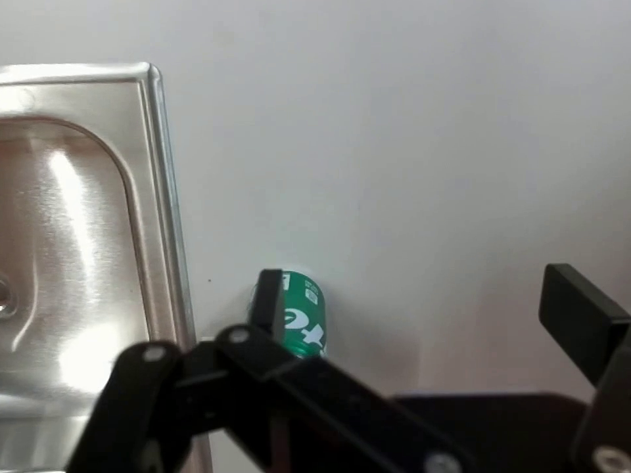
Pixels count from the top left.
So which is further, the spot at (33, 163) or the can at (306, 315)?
The spot at (33, 163).
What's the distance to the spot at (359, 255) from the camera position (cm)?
~34.9 cm.
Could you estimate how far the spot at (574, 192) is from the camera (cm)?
~33.1 cm.
